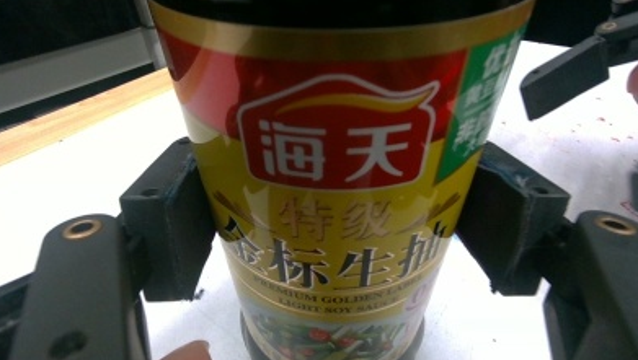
- Please tell me the depth of the bottle at (333, 188) as seen from the camera.
- 52mm
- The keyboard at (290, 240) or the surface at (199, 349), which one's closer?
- I can't spot any keyboard.
